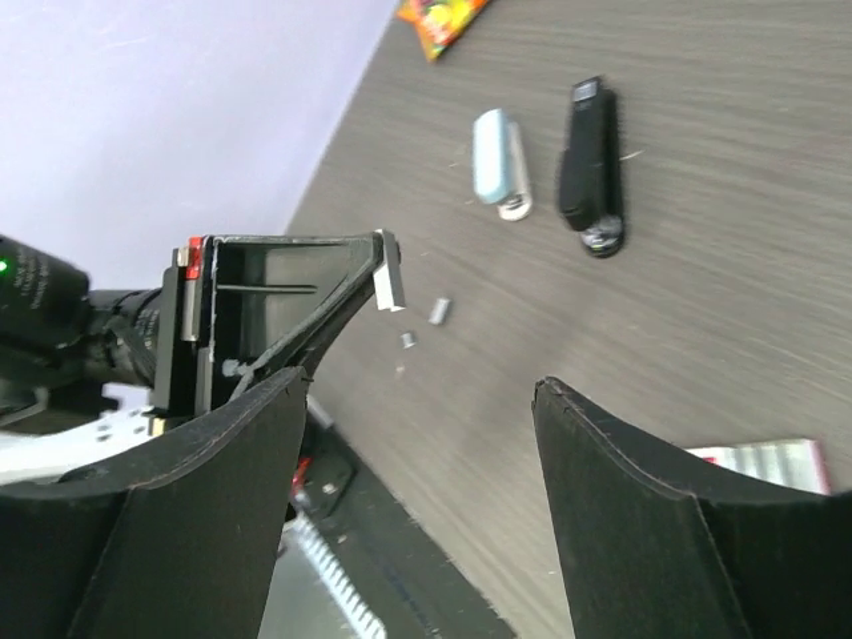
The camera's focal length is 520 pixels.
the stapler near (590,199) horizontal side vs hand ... Right.
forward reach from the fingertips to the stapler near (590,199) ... 22.8 cm.
